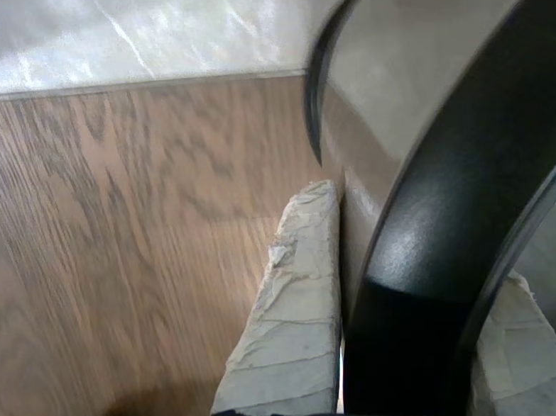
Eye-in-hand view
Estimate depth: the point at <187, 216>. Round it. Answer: 46 centimetres
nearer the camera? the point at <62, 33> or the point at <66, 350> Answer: The point at <62, 33>
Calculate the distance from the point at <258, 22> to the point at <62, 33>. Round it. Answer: 16 centimetres
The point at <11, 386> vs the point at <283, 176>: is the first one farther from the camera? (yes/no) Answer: Yes
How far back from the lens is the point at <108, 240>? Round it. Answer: 47 centimetres
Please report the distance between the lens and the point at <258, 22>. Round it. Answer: 40 centimetres
